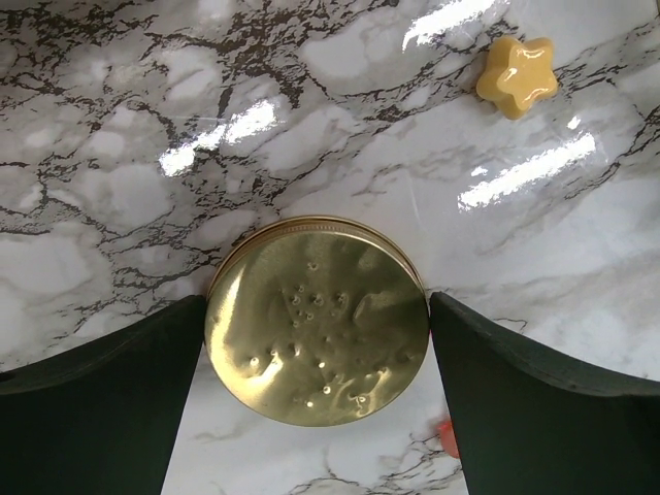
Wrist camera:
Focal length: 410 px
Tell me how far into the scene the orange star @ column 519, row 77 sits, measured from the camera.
4.6 in.
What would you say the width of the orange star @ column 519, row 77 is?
0.9 in.
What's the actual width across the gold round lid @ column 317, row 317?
3.0 in.
